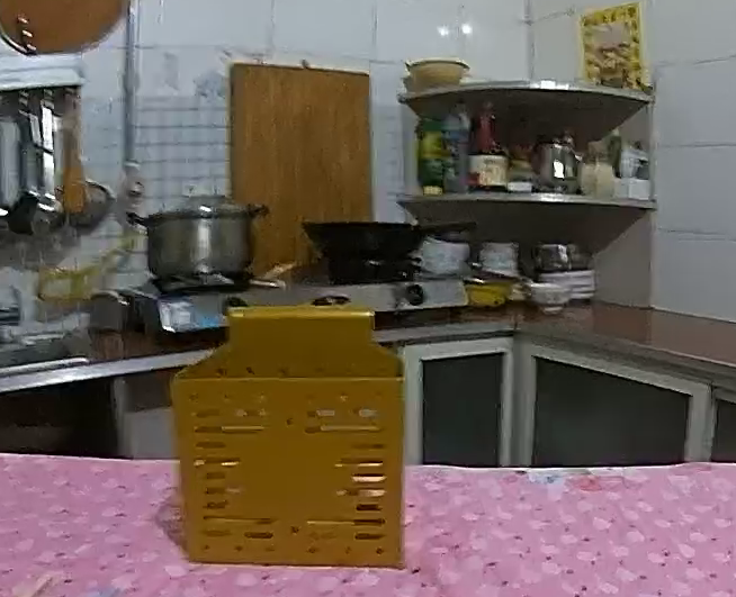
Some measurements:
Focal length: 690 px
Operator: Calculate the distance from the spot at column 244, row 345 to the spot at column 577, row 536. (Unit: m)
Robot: Roughly 0.28 m in a straight line.
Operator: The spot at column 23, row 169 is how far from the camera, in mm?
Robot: The camera is 1533 mm from the spot at column 23, row 169.
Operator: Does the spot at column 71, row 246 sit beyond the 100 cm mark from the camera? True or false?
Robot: True.
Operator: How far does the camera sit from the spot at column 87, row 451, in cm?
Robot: That's 124 cm.
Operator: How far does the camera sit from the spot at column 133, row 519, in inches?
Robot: 20 in, roughly.
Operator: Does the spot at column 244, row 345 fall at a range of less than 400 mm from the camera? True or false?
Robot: False.
